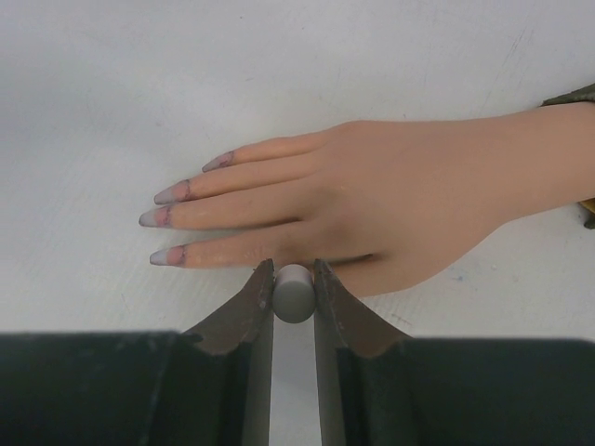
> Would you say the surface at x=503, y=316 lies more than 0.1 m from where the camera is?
yes
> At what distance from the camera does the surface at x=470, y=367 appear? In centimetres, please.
The surface at x=470, y=367 sits about 3.3 cm away.
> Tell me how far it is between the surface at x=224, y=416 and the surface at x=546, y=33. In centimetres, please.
About 26.3 cm, straight-line.
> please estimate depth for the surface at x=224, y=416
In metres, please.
Looks like 0.051 m.
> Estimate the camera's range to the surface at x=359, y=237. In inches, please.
The depth is 6.3 in.
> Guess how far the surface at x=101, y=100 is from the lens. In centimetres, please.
It's roughly 21.1 cm from the lens.
